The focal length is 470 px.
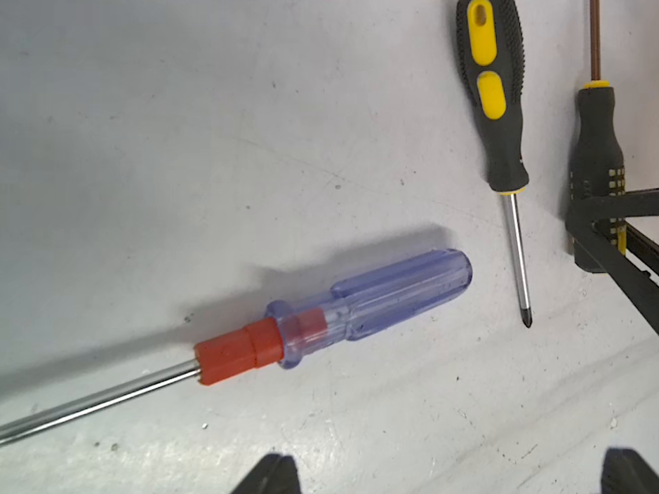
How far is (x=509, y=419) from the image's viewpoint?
9.64 inches

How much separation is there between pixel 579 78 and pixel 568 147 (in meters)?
0.04

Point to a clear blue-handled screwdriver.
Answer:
(381, 291)

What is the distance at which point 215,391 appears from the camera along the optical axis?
16.6 centimetres

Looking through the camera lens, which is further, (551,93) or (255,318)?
(551,93)

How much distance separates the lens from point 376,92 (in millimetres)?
172

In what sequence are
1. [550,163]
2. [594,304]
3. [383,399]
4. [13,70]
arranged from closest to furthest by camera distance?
[13,70] → [383,399] → [550,163] → [594,304]

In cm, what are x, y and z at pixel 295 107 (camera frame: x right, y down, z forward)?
(-1.0, -4.4, 15.9)

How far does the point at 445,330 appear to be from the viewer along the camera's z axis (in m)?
0.21

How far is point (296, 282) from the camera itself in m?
0.17

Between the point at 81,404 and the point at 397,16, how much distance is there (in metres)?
0.15

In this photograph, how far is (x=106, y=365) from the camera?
0.15 metres

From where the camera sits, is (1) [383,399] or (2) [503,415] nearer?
(1) [383,399]

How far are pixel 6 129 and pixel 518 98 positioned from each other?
0.16 meters

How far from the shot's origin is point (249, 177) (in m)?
0.16

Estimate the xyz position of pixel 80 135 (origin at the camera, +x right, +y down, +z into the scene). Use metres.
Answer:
(-0.061, -0.028, 0.135)

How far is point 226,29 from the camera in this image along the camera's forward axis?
145 millimetres
